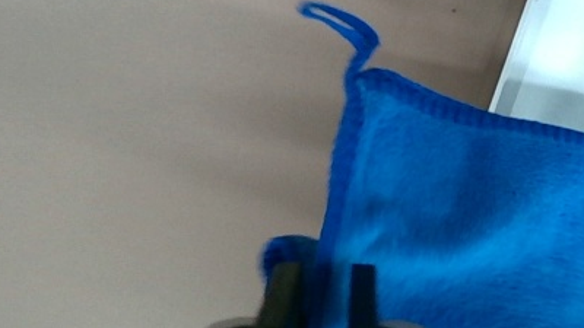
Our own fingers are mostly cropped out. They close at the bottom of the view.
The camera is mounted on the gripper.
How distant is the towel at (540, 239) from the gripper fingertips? About 76 mm.
